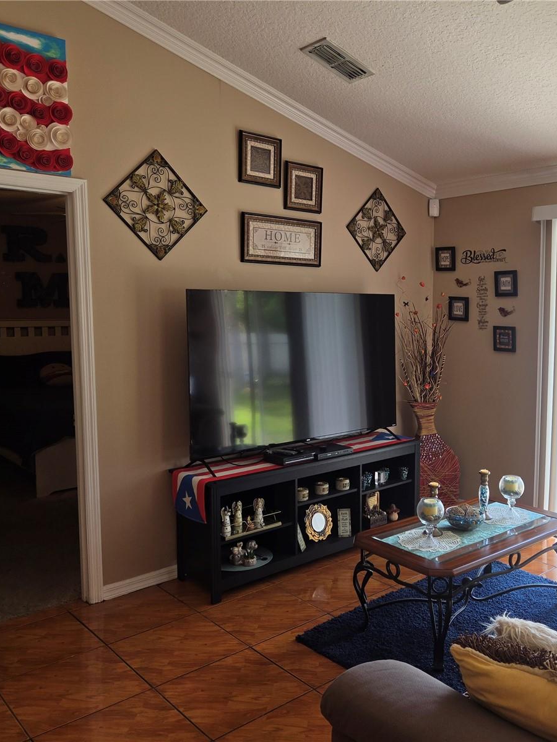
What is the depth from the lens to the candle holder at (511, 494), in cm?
325.5
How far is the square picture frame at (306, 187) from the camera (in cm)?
408.8
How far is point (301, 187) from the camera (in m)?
4.073
